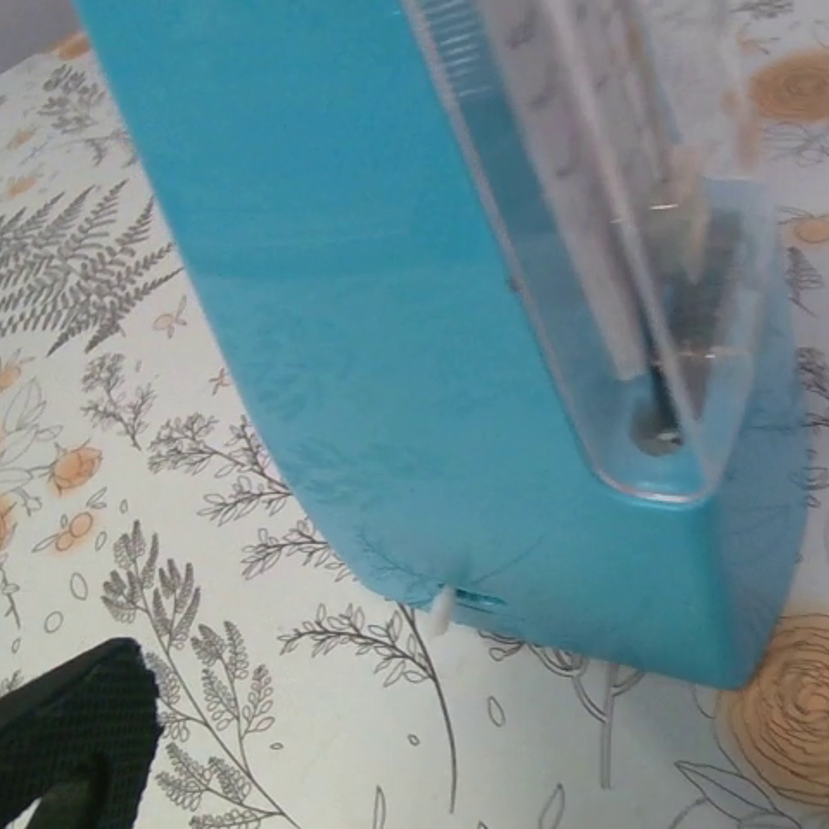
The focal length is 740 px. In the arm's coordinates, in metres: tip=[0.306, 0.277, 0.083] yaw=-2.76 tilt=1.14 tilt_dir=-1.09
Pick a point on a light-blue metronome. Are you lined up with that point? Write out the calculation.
Light-blue metronome: pixel (489, 284)
Going straight down, the gripper lands at: (606, 807)
Error right in the picture ≈ 0.002 m
Error up in the picture ≈ 0.042 m
Picture right, in the arm's axes = (cos(yaw), sin(yaw)) = (cos(-2.76), sin(-2.76)) = (-0.928, -0.372)
Picture up, in the arm's axes = (-sin(yaw), cos(yaw)) = (0.372, -0.928)
Move = error right × picture right + error up × picture up = 0.002 × (-0.928, -0.372) + 0.042 × (0.372, -0.928) = (0.014, -0.040) m
Goal = tip + move = (0.306, 0.277) + (0.014, -0.040) = (0.320, 0.237) m
Length of the move = √(0.014² + (-0.040)²) = 0.042 m
Lined up (within 0.02 m)? 0.042 ≥ 0.02, so no
